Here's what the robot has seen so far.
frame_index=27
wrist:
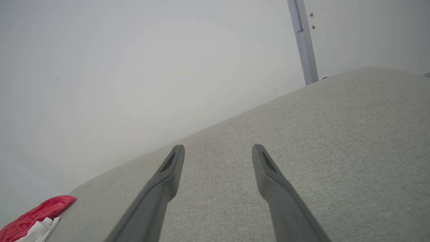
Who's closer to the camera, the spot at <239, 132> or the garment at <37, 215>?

the spot at <239, 132>

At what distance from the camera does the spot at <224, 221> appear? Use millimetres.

215 mm

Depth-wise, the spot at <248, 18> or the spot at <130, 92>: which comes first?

the spot at <248, 18>

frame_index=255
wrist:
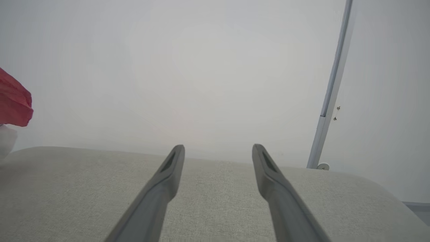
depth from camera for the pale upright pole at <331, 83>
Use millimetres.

498 mm

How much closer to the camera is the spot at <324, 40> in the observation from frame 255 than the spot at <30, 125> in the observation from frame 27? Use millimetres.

173 mm

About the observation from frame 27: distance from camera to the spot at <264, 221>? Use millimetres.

195 mm

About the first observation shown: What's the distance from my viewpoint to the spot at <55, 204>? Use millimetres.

471 mm

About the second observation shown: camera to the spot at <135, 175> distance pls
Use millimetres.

369 mm

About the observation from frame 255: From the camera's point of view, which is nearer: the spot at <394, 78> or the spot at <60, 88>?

the spot at <394, 78>

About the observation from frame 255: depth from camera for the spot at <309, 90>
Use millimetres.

501 mm

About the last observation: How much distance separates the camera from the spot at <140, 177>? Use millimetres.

359 mm

